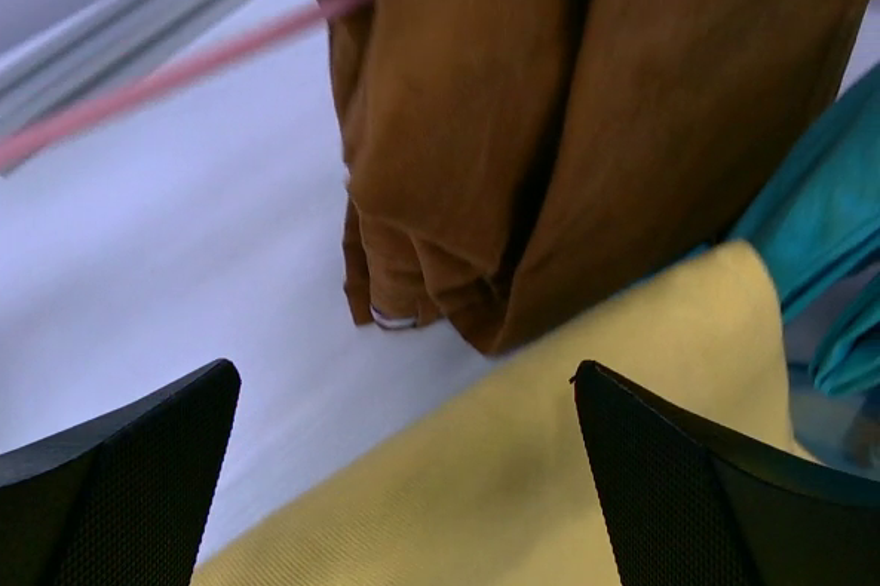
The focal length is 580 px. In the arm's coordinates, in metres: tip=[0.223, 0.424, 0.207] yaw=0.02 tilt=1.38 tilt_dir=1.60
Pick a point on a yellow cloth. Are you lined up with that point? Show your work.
Yellow cloth: at (456, 545)
Spot straight below the gripper: (421, 489)
Offset right in the picture ≈ 0.013 m
Offset up in the picture ≈ -0.040 m
Picture right, in the arm's axes = (cos(yaw), sin(yaw)) = (cos(0.02), sin(0.02)) = (1.000, 0.020)
Picture up, in the arm's axes = (-sin(yaw), cos(yaw)) = (-0.020, 1.000)
Move = offset right × picture right + offset up × picture up = 0.013 × (1.000, 0.020) + (-0.040) × (-0.020, 1.000) = (0.014, -0.040) m
Goal = tip + move = (0.223, 0.424) + (0.014, -0.040) = (0.237, 0.384) m
Length of the move = √(0.014² + (-0.040)²) = 0.042 m
Lined up (within 0.02 m)? 0.042 ≥ 0.02, so no
